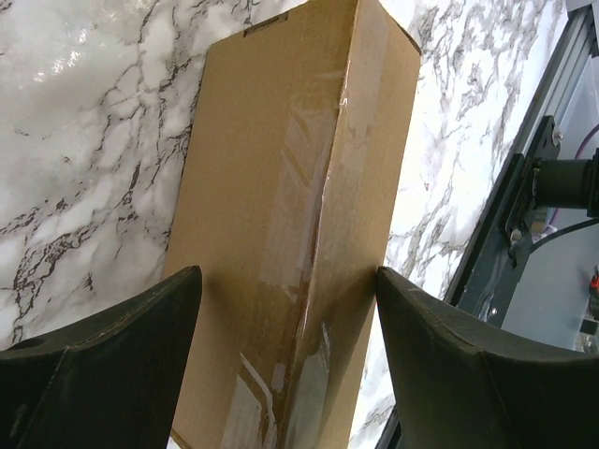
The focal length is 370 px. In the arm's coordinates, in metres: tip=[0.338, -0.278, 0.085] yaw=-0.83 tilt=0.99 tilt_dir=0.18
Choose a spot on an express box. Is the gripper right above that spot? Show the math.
Express box: at (299, 140)
Where the gripper would land: (286, 275)
Gap right in the image ≈ -0.009 m, ignoring height (the point only appears right of the landing spot because of the viewpoint)
Gap up in the image ≈ 0.051 m
Image right, in the arm's axes = (cos(yaw), sin(yaw)) = (cos(-0.83), sin(-0.83)) = (0.675, -0.738)
Image up, in the arm's axes = (-sin(yaw), cos(yaw)) = (0.738, 0.675)
Move = gap right × image right + gap up × image up = -0.009 × (0.675, -0.738) + 0.051 × (0.738, 0.675) = (0.032, 0.041) m
Target = tip + move = (0.338, -0.278) + (0.032, 0.041) = (0.370, -0.237) m
Length of the move = √(0.032² + 0.041²) = 0.052 m
Lined up (within 0.02 m)? 0.052 ≥ 0.02, so no
